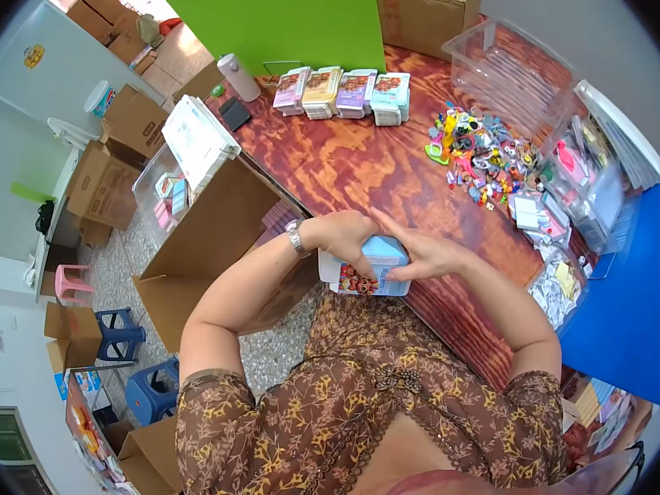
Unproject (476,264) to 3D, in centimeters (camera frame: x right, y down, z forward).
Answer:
(20.6, 2.3, 31.4)

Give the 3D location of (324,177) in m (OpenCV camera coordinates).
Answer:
(-0.013, -0.170, 0.602)

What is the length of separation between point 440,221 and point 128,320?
2057mm

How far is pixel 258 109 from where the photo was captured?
2.296 feet

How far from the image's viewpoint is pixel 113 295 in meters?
1.50

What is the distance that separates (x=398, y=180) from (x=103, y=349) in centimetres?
184.4

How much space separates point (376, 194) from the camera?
1.853 feet

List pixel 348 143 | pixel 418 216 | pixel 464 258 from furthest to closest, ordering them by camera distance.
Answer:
1. pixel 348 143
2. pixel 418 216
3. pixel 464 258

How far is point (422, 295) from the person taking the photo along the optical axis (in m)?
0.51

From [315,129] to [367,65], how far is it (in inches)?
9.64

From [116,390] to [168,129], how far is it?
2.21 metres

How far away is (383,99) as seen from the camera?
0.54 m

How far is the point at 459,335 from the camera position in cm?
47.4

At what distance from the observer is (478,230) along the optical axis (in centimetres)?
50.0

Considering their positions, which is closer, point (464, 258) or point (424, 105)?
point (464, 258)

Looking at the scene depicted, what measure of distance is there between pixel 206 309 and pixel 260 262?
0.09 meters

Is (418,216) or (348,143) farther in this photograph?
(348,143)

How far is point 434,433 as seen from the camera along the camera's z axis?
16.9cm

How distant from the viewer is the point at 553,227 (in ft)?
1.43

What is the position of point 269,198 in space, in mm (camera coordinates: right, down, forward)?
(-251, -205, 1027)

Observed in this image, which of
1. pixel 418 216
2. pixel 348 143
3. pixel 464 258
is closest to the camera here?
pixel 464 258

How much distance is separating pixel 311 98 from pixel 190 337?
623 millimetres
